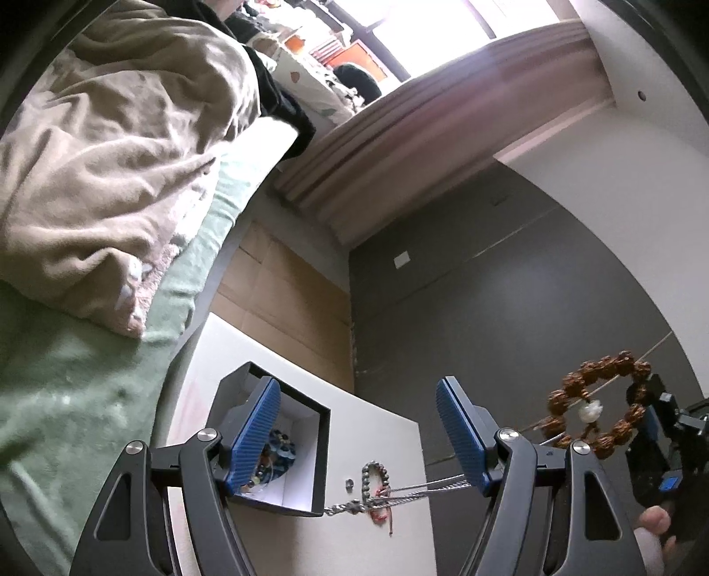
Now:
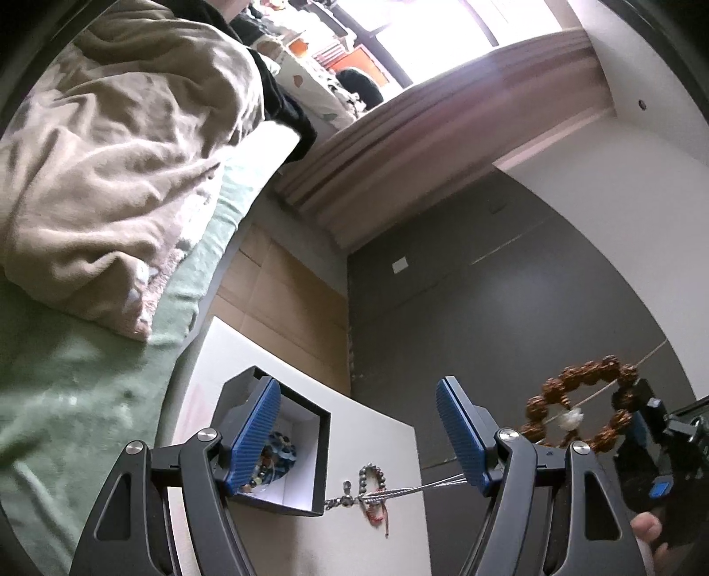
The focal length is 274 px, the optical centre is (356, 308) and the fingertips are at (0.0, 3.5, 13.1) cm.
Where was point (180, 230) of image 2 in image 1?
[174, 226]
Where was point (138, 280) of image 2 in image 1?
[130, 276]
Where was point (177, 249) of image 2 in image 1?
[172, 245]
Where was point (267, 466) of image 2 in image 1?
[265, 465]
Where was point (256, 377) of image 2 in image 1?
[254, 375]
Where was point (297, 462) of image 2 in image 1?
[297, 460]
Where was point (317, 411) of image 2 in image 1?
[317, 408]
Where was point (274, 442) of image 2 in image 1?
[273, 440]
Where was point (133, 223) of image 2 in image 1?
[126, 219]
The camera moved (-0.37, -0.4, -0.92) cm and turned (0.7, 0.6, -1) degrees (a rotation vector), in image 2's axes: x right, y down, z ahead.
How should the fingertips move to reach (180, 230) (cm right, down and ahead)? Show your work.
Match in image 1: (174, 226)
Lens distortion: too large to triangulate
Estimated depth ≈ 25.7 cm
Right of the camera ≈ -20.3 cm
Down from the camera ≈ -8.9 cm
Offset = (right, down, depth) − fingertips = (-20.3, -8.9, 25.7) − (0.0, 3.5, 13.1) = (-20.3, -12.4, 12.6) cm
Between the fingers? no
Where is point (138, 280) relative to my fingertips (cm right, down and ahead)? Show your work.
Match in image 1: (130, 276)
Lens distortion: too large to triangulate
Estimated depth ≈ 17.8 cm
Right of the camera ≈ -18.7 cm
Down from the camera ≈ -2.4 cm
Offset = (right, down, depth) − fingertips = (-18.7, -2.4, 17.8) − (0.0, 3.5, 13.1) = (-18.7, -5.9, 4.7) cm
Between the fingers? no
